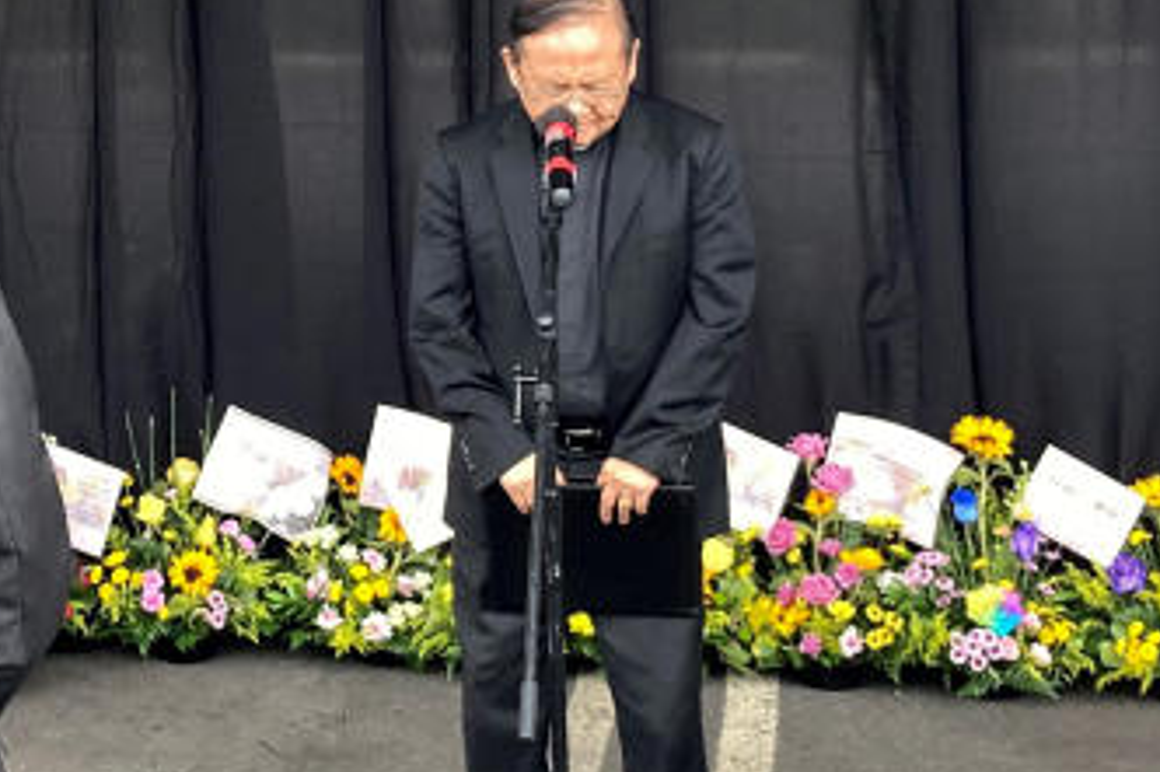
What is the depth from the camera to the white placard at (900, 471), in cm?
622.3
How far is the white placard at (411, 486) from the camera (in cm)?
636.7
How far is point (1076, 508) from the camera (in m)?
6.137
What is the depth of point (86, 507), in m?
6.445
